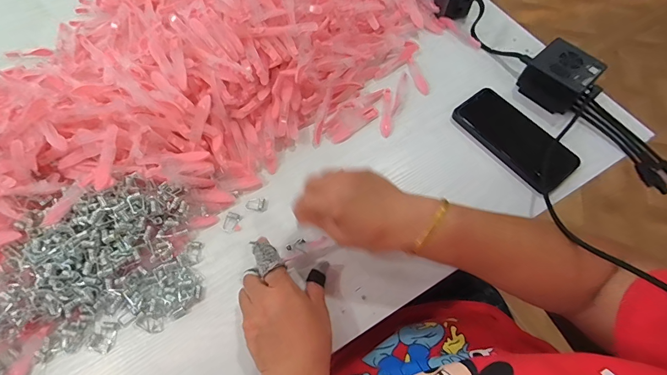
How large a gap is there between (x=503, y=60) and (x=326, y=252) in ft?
1.335

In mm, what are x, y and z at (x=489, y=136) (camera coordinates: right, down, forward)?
(206, -67, 465)

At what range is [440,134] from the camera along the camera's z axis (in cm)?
48.7

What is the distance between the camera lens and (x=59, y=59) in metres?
0.533

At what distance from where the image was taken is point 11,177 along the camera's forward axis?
0.393m

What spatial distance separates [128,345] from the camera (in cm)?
36.2

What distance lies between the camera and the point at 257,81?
0.459m

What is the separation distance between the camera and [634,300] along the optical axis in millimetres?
274

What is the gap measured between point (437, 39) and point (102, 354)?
0.601 meters

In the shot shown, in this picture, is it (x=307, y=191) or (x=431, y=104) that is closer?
(x=307, y=191)

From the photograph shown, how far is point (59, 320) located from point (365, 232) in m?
0.326

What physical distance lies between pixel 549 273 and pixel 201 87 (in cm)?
44.2

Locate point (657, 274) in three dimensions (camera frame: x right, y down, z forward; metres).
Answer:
(1.249, 0.334, 1.357)

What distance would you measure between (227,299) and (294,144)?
20.9cm

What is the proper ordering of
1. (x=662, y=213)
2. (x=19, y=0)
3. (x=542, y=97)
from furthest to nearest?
(x=662, y=213) → (x=19, y=0) → (x=542, y=97)

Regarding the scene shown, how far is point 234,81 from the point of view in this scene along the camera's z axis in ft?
1.482

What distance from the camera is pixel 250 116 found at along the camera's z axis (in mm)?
458

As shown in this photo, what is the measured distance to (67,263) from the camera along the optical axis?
366 millimetres

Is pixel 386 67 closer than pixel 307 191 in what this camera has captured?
No

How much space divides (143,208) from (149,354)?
5.95 inches

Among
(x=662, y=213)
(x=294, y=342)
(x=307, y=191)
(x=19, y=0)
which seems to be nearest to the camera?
(x=294, y=342)

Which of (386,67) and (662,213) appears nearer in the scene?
(386,67)

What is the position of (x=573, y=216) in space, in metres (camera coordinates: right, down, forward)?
(0.927, 0.114, 1.358)
